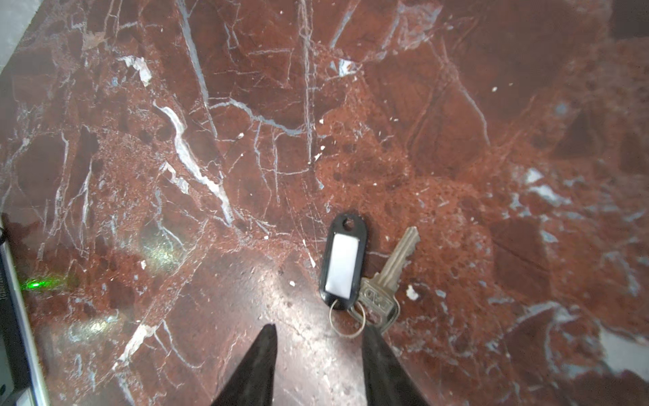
Is the gripper pointing at the single key located at (389, 277) tightly enough, meaning within 2 cm?
Answer: no
What translation, sideways and vertical only, points the jaws at the black tag located at (342, 264) (centimetres)?
Answer: right 1.6 cm, up 0.6 cm
what's the forward distance to the black tag located at (342, 264) from the fingertips along the tool axis
Answer in centimetres.
Answer: 3.4 cm
how far till the fingertips are even with the single key located at (389, 277)
Answer in centimetres.
Answer: 2.6 cm
